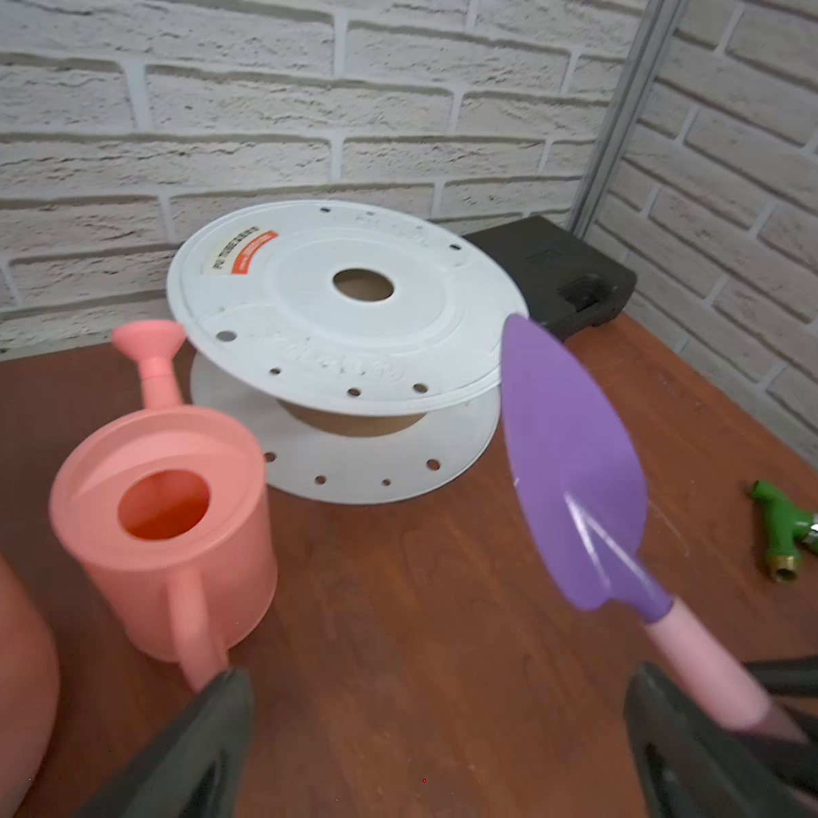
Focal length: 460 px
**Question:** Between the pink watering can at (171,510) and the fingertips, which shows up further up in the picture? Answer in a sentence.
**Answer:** The pink watering can at (171,510) is further up in the picture.

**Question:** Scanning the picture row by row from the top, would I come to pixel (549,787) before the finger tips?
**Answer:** No.

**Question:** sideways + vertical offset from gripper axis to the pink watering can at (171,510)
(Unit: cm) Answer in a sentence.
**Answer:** To line the gripper up with the pink watering can at (171,510) in its own frame, it should move 14.1 centimetres left and 5.9 centimetres down.

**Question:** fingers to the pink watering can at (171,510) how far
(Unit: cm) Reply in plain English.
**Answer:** Straight-line range from the fingertips to the pink watering can at (171,510): 20.3 centimetres.

